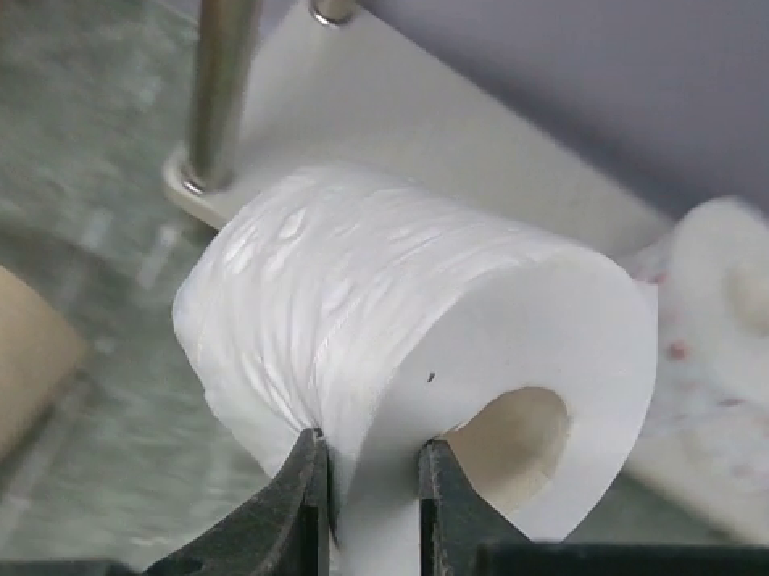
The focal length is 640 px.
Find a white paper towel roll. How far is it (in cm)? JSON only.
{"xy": [376, 312], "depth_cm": 13.4}
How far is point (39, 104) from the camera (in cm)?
40.0
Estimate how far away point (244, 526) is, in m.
0.088
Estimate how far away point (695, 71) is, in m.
0.417
